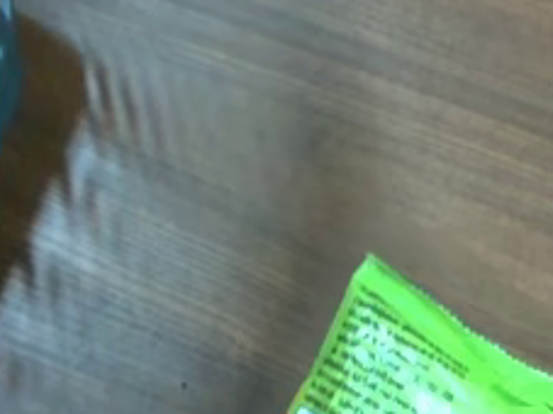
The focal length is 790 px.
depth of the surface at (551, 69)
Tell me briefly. Its depth is about 349 millimetres.
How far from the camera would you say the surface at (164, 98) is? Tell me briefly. Somewhere near 359 millimetres.
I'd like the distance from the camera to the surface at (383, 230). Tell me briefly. I'd estimate 334 millimetres.
